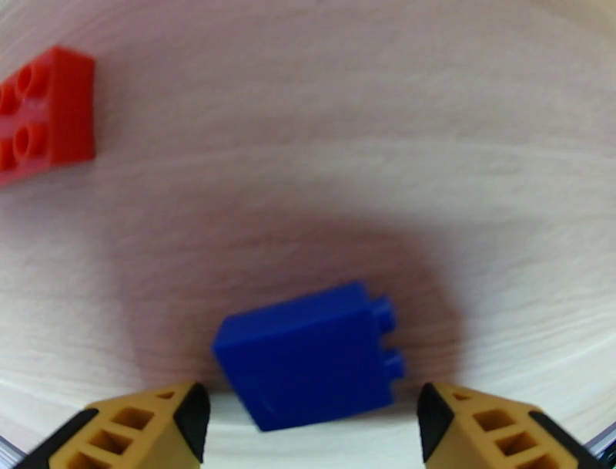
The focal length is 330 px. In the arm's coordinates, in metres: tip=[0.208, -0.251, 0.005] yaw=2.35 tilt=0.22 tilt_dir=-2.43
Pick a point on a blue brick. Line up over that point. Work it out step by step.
Blue brick: at (308, 355)
Going straight down, the gripper lands at: (318, 400)
Gap right in the picture ≈ -0.003 m
Gap up in the picture ≈ 0.027 m
Picture right, in the arm's axes = (cos(yaw), sin(yaw)) = (cos(2.35), sin(2.35)) = (-0.703, 0.711)
Picture up, in the arm's axes = (-sin(yaw), cos(yaw)) = (-0.711, -0.703)
Move = gap right × picture right + gap up × picture up = -0.003 × (-0.703, 0.711) + 0.027 × (-0.711, -0.703) = (-0.017, -0.021) m
Goal = tip + move = (0.208, -0.251) + (-0.017, -0.021) = (0.191, -0.272) m
Length of the move = √((-0.017)² + (-0.021)²) = 0.027 m
Lined up before moving (within 0.02 m)? 0.027 ≥ 0.02, so no
